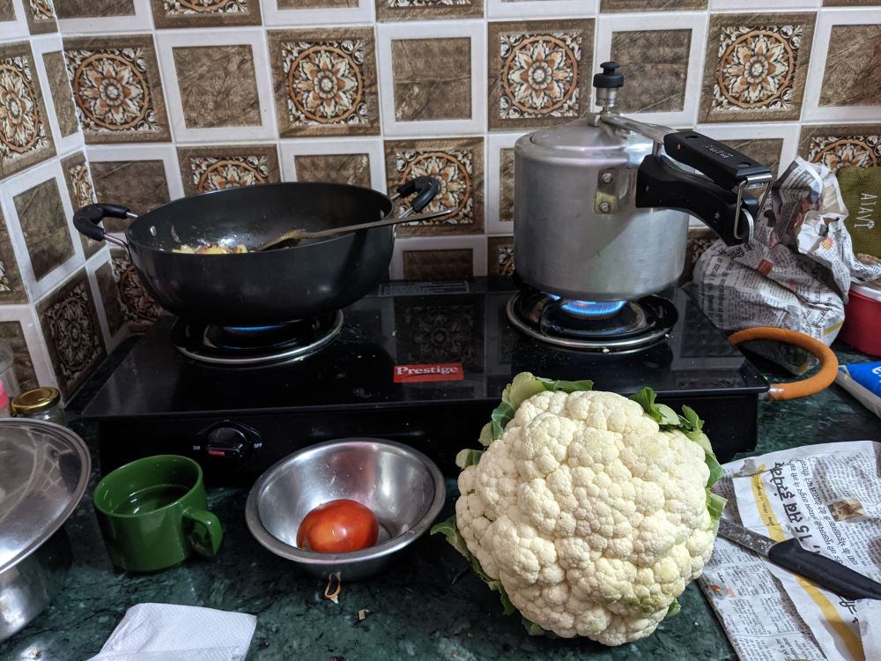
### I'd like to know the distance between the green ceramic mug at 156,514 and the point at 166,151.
It's about 48.4 centimeters.

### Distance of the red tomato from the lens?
82.0 centimeters.

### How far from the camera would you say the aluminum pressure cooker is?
Close to 89.5 centimeters.

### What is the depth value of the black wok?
I'd estimate 87.3 centimeters.

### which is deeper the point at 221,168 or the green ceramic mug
I think the point at 221,168.

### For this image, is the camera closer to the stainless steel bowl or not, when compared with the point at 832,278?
Yes.

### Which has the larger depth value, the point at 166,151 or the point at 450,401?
Probably the point at 166,151.

